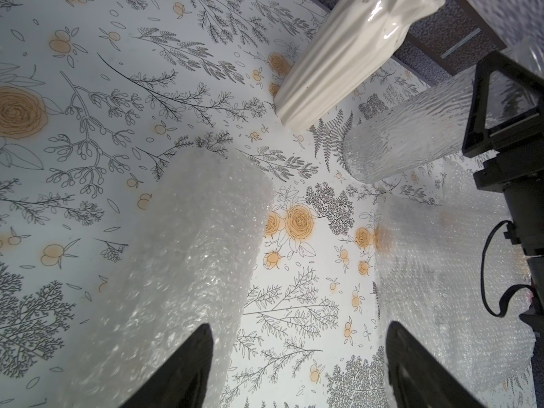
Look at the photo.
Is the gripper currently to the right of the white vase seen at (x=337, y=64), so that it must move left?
no
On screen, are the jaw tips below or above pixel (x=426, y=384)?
above
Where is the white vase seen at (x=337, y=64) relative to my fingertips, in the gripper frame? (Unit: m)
right 0.035m, then up 0.099m, then forward 0.162m
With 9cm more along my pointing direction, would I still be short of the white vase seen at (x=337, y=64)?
yes
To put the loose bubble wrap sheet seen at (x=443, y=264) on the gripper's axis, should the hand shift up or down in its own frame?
down
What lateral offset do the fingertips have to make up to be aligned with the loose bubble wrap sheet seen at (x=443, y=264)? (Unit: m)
right 0.261m
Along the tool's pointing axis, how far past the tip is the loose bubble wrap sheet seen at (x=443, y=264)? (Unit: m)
0.253m
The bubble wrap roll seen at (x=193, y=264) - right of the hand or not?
no
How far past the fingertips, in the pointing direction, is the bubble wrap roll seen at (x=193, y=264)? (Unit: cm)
5.3cm
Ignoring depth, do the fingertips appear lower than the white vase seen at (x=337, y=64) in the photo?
yes
